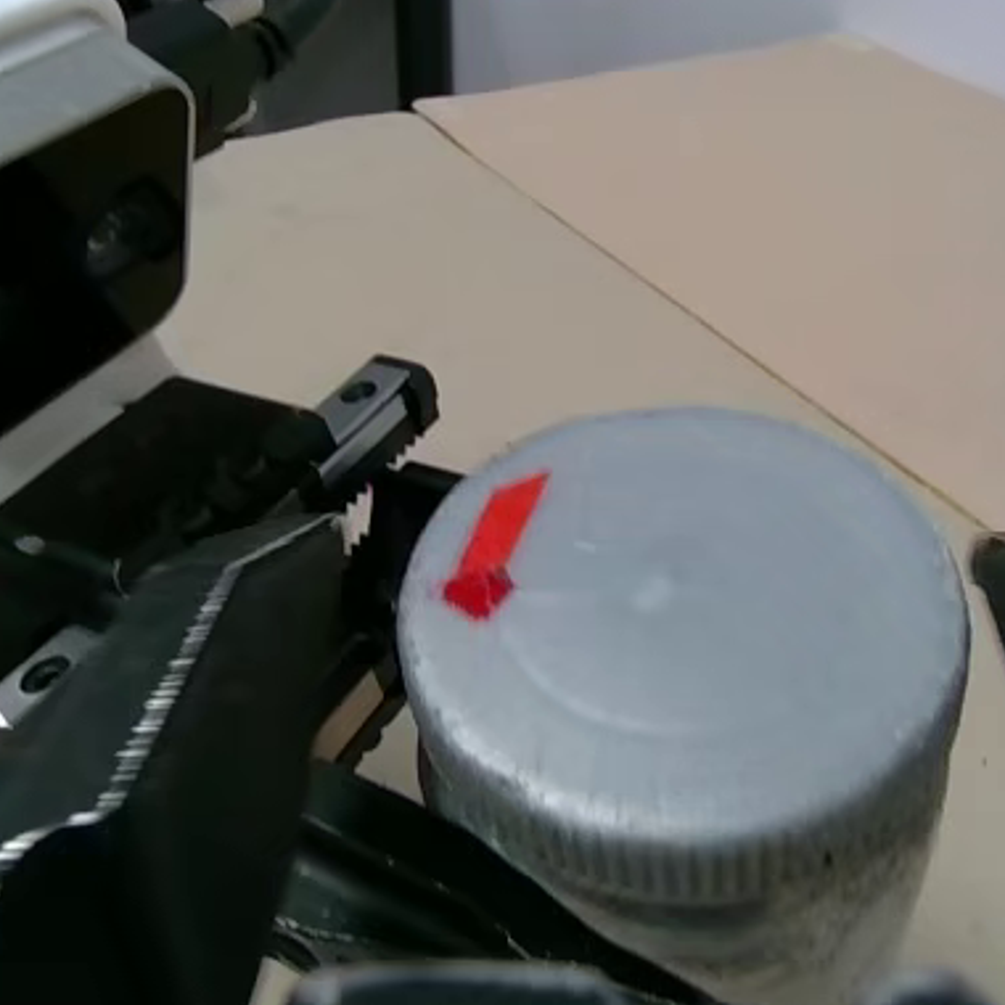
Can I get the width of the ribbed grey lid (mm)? About 49 mm
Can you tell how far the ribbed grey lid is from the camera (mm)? About 83 mm
